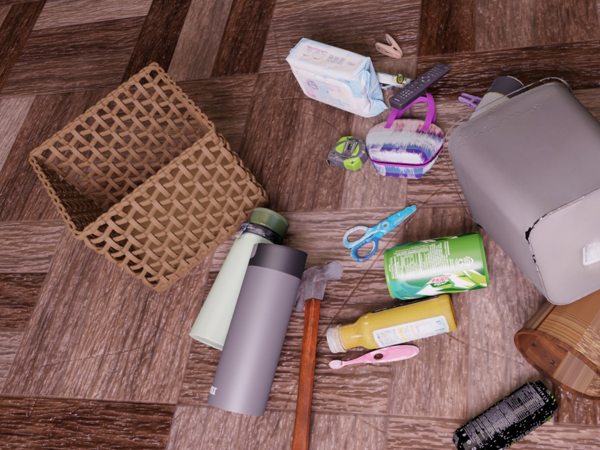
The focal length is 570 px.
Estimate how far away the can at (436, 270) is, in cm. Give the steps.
Edges: (384, 275), (486, 259)
True size across the view ~ 15.1 cm
Apparent size = sqrt((486 - 384)**2 + (275 - 259)**2) = 103 px
Distance from the camera = focal length * true size / apparent size = 570 * 15.1 / 103 = 83.6 cm
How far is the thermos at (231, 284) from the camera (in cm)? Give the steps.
Edges: (273, 211), (203, 343)
True size across the view ~ 23.8 cm
Apparent size = sqrt((273 - 203)**2 + (343 - 211)**2) = 149 px
Distance from the camera = focal length * true size / apparent size = 570 * 23.8 / 149 = 91.0 cm
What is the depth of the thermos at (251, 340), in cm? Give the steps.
Edges: (281, 245), (233, 412)
True size across the view ~ 25.5 cm
Apparent size = sqrt((281 - 233)**2 + (412 - 245)**2) = 174 px
Distance from the camera = focal length * true size / apparent size = 570 * 25.5 / 174 = 83.5 cm
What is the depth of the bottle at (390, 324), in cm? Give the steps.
Edges: (327, 342), (454, 311)
True size across the view ~ 18.9 cm
Apparent size = sqrt((454 - 327)**2 + (342 - 311)**2) = 131 px
Distance from the camera = focal length * true size / apparent size = 570 * 18.9 / 131 = 82.2 cm
